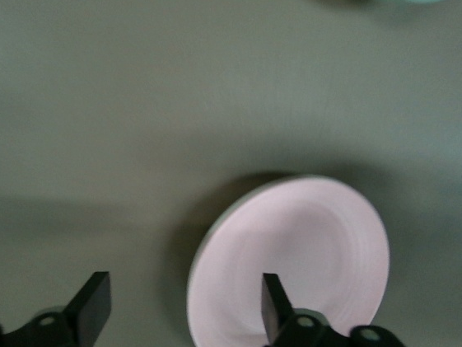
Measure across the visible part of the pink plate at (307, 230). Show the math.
Actual span ≈ 17.6 cm
Opposite edges: (188, 300), (384, 232)
Span in the image = √((384 − 188)² + (300 − 232)²) = 207 px
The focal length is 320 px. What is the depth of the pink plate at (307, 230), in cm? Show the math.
Depth = focal length × actual span / span in the image = 320 × 17.6 / 207 = 27.2 cm
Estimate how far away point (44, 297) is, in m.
0.249
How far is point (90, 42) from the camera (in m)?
0.218
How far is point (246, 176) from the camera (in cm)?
26.9
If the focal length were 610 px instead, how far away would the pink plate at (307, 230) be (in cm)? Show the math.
Depth = focal length × actual span / span in the image = 610 × 17.6 / 207 = 51.9 cm
